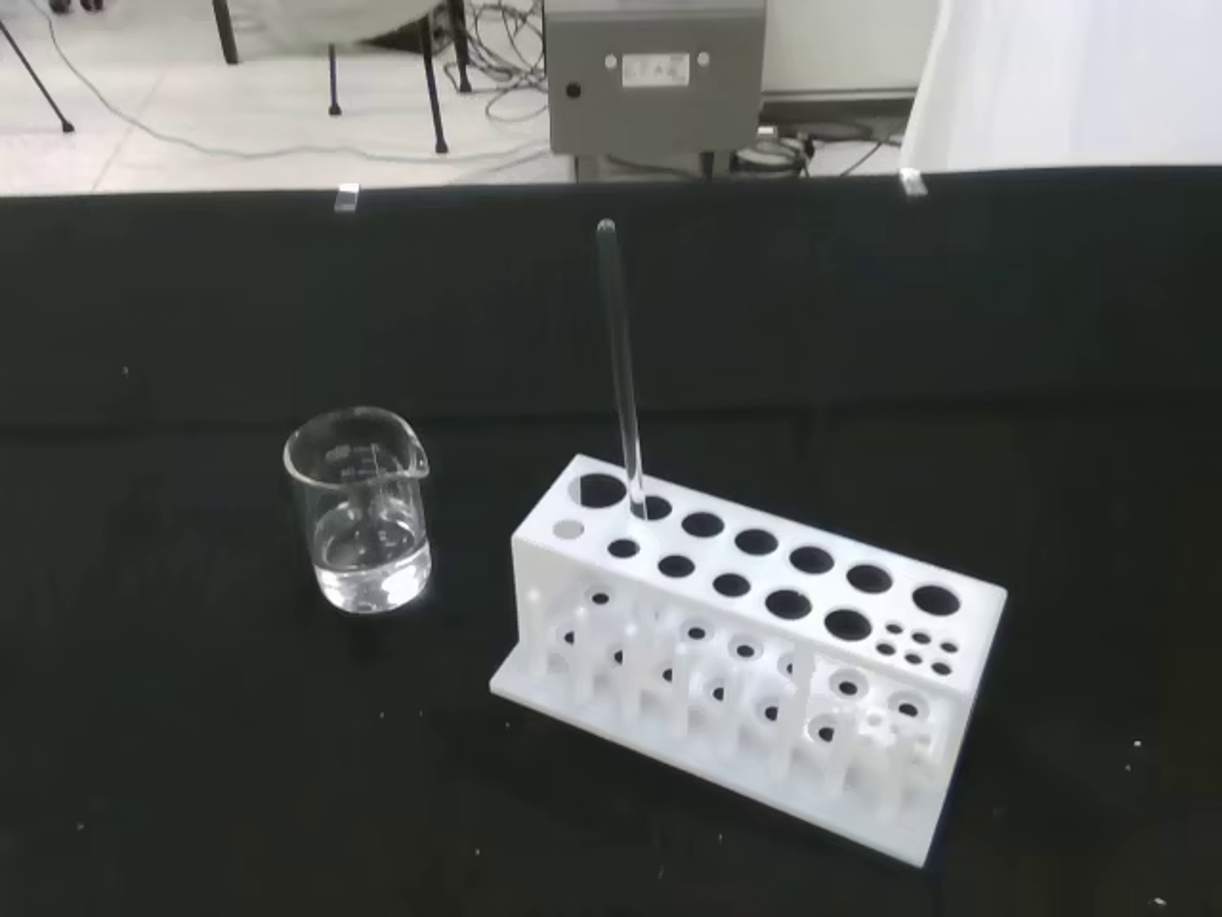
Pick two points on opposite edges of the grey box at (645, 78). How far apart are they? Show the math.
Real size ~ 43.5 cm
Endpoints: (548, 78), (760, 78)
Apparent size = 760 - 548 = 212 px
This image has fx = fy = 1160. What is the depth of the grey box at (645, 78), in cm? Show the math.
Depth = focal length * real size / apparent size = 1160 * 43.5 / 212 = 238.0 cm
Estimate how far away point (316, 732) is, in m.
0.59
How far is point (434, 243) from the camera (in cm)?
96.6
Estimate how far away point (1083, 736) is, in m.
0.59
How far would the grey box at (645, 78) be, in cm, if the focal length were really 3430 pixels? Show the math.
Depth = focal length * real size / apparent size = 3430 * 43.5 / 212 = 703.8 cm
